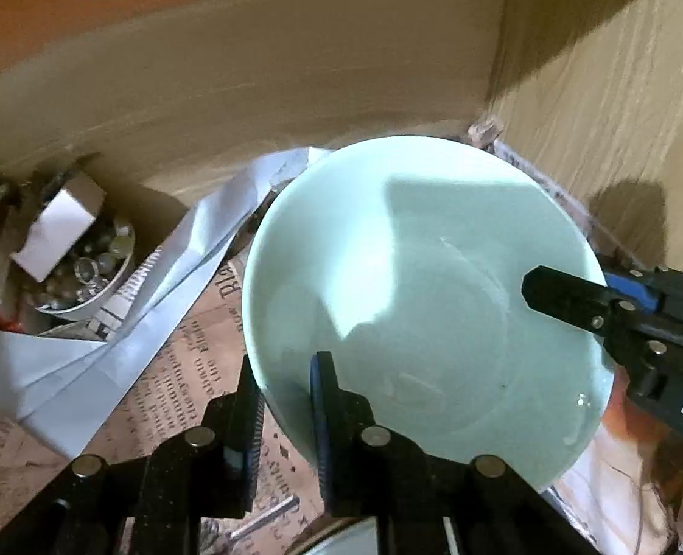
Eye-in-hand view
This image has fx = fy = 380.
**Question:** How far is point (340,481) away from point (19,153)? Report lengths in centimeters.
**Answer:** 31.9cm.

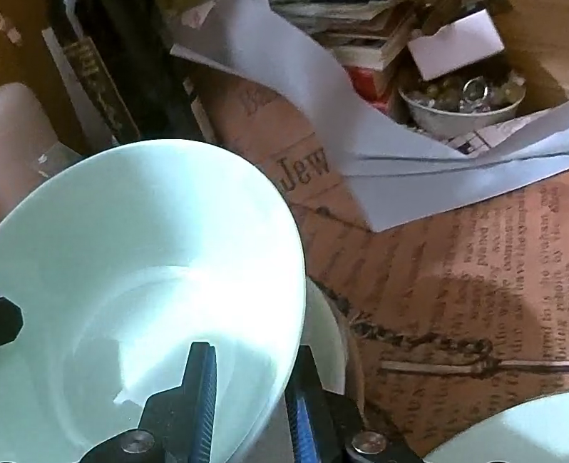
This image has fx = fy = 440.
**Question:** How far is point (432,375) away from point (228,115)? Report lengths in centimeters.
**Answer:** 22.3cm.

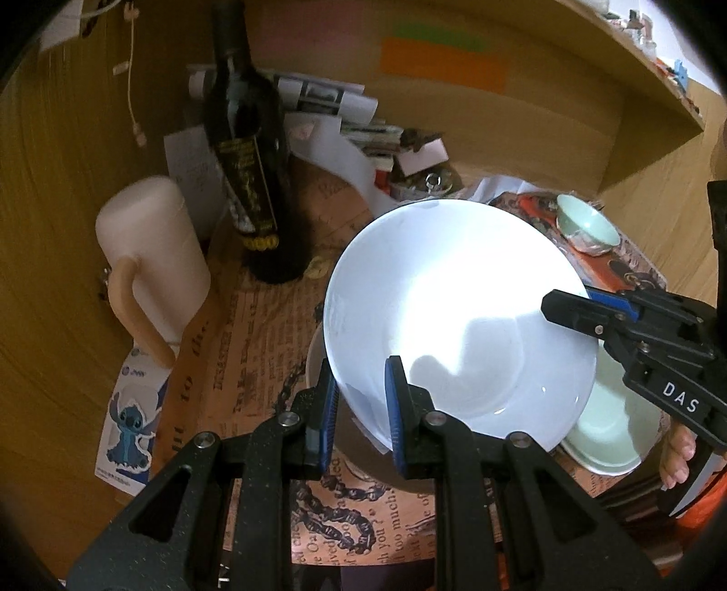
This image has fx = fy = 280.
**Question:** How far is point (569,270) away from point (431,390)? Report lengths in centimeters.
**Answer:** 10.3cm.

